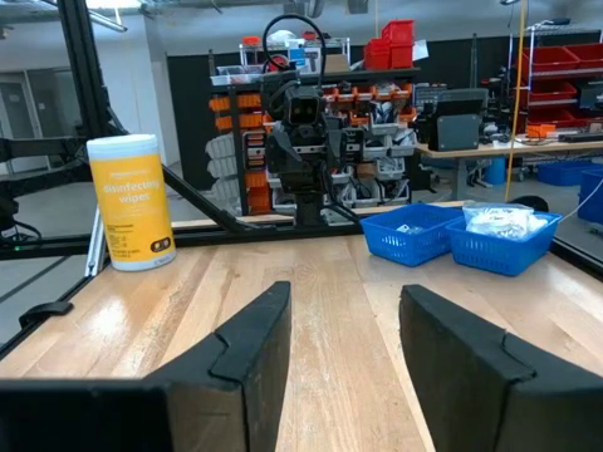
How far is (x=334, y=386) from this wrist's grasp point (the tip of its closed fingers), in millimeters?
284

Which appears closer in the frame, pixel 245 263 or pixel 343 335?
pixel 343 335

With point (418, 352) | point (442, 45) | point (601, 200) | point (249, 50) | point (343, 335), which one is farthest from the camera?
point (442, 45)

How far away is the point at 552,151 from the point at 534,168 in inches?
86.75

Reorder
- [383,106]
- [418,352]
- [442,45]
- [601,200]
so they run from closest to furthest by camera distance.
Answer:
[418,352]
[383,106]
[601,200]
[442,45]

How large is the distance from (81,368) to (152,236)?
27.8 centimetres

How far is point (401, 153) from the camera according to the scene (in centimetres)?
225.8

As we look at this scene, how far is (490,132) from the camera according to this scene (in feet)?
8.310

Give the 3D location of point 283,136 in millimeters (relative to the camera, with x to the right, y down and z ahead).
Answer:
(-26, -129, 588)

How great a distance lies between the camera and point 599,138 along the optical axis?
2263mm

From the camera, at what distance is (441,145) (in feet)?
7.518

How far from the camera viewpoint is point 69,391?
3.5cm

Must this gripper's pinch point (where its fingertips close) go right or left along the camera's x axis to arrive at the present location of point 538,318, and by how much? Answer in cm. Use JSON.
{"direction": "right", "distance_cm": 25.0}

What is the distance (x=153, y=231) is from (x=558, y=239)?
635 mm

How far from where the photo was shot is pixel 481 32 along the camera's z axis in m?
4.793

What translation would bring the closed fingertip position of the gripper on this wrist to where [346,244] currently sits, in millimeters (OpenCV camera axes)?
(68, 13, 610)

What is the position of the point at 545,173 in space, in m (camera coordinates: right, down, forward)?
(2.366, -0.505, 3.898)

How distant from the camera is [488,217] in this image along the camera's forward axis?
0.588 meters

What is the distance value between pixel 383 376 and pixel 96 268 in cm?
50.9

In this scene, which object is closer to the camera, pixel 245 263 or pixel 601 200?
pixel 245 263

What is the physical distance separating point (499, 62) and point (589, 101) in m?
1.857

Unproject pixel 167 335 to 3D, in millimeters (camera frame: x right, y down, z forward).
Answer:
(-153, 126, 463)

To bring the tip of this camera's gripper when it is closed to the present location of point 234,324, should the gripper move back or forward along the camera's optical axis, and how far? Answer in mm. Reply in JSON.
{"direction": "back", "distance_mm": 31}

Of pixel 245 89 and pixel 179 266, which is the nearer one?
pixel 179 266

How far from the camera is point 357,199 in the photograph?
2478 mm

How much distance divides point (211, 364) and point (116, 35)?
225.61 inches

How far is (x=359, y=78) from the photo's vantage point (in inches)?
89.22
